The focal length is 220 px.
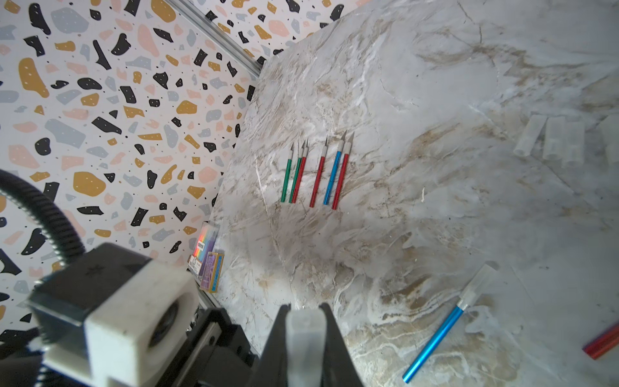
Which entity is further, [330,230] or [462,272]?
[330,230]

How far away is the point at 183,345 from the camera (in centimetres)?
13.7

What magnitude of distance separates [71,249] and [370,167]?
1.076ft

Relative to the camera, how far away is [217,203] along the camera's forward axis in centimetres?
69.3

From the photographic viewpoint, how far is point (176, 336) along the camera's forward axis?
98 millimetres

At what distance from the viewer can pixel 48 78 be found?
19.77 inches

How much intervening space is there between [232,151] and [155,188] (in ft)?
0.89

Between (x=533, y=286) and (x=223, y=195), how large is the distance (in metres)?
0.67

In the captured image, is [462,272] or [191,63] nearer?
[462,272]

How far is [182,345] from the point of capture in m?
0.14

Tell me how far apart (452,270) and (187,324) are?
25.2cm

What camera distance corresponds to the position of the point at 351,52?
462 mm

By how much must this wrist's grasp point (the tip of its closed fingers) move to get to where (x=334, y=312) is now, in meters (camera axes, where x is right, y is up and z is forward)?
(0.042, -0.111, 0.216)

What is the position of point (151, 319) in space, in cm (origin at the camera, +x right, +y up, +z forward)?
(-5.4, -4.2, 7.7)

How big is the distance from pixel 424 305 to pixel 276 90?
607 mm

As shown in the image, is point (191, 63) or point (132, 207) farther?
point (191, 63)

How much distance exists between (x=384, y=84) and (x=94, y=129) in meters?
0.71

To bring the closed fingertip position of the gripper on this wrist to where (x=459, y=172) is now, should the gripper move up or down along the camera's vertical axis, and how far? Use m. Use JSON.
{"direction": "up", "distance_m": 0.073}

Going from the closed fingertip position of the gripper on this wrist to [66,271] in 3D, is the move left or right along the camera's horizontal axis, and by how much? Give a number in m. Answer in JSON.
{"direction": "left", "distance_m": 0.089}

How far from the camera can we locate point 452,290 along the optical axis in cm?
22.9

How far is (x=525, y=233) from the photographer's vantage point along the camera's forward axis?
0.671 ft

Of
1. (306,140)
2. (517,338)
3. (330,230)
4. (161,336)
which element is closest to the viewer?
(161,336)

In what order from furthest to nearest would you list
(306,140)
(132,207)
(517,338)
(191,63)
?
(191,63) → (132,207) → (306,140) → (517,338)

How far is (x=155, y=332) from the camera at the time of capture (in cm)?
8.5

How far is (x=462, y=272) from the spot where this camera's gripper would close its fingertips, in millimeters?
213

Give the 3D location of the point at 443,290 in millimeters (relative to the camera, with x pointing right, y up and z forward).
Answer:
(150, -99, 234)

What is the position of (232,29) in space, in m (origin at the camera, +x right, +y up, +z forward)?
(-0.232, 0.483, 0.690)
